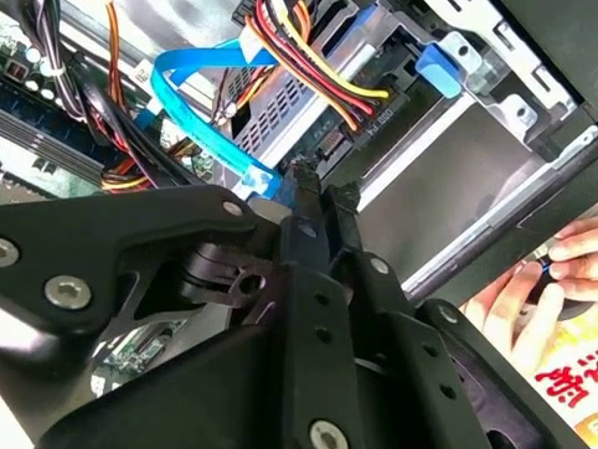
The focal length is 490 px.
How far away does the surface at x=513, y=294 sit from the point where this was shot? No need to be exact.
About 0.42 m
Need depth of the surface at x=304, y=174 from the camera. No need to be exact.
About 0.16 m
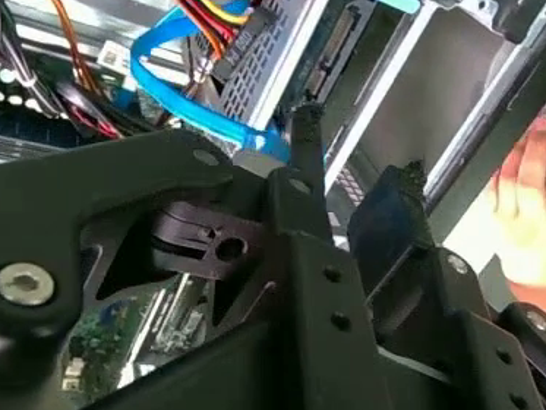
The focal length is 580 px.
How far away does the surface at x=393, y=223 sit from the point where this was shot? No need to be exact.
About 0.14 m
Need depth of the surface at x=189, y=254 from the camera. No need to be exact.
About 0.11 m
